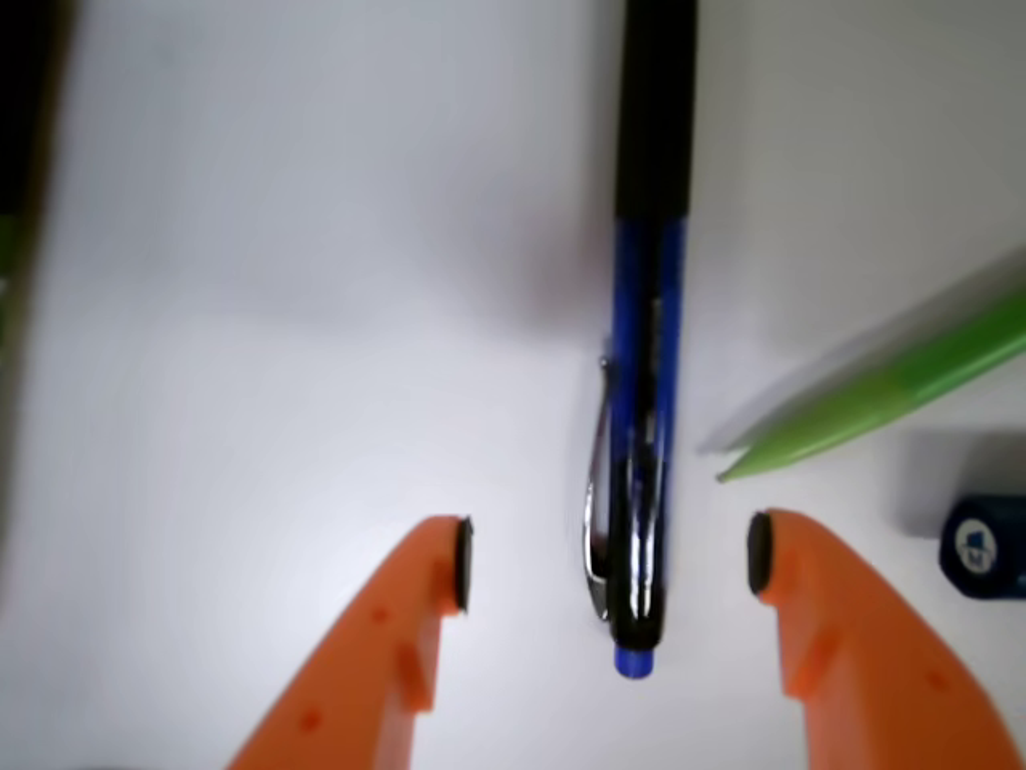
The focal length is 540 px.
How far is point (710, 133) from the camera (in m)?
0.081
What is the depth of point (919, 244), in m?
0.084
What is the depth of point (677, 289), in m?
0.081
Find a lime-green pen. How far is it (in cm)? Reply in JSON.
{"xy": [898, 393], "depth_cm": 8.4}
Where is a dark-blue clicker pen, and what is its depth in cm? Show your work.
Pixel: (643, 466)
Edge pixels: (611, 336), (678, 340)
Apparent size = √((678 − 611)² + (340 − 336)²) = 67 px
Actual size ≈ 1.0 cm
Distance from the camera = focal length × actual size / apparent size = 540 × 1.0 / 67 = 8.1 cm
